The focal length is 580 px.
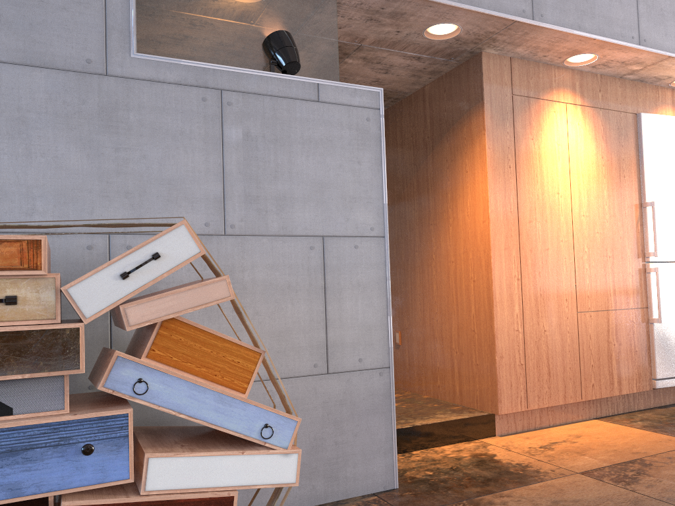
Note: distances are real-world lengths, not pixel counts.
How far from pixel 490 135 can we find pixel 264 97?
1.87 m

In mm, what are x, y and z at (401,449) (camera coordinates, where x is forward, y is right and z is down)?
(3728, 253, 1171)

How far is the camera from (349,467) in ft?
9.73

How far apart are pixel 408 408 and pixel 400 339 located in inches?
36.3

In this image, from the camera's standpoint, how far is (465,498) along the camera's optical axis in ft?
9.49

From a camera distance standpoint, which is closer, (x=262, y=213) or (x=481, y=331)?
(x=262, y=213)

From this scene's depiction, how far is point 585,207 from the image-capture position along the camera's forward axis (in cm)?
451

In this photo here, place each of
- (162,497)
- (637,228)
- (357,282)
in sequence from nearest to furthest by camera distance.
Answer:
(162,497)
(357,282)
(637,228)

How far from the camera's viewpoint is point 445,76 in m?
4.53

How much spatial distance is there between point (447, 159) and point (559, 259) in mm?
1145

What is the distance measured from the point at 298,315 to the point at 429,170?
2288mm

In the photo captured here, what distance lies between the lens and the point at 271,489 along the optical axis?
9.10 ft

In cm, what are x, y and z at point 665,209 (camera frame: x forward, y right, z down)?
(486, 252, -47)

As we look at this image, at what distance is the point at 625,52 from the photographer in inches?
167

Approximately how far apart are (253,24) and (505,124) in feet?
6.62

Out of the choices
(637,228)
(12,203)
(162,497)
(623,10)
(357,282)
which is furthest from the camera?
(637,228)

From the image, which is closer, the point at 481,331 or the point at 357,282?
the point at 357,282

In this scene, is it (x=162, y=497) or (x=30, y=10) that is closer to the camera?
(x=162, y=497)

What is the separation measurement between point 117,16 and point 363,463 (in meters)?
2.42

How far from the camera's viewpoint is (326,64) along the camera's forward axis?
315 centimetres

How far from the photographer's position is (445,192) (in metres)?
4.55

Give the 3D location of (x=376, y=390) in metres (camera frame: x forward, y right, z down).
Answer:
(3.06, 0.07, 0.65)

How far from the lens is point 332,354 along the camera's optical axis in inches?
116
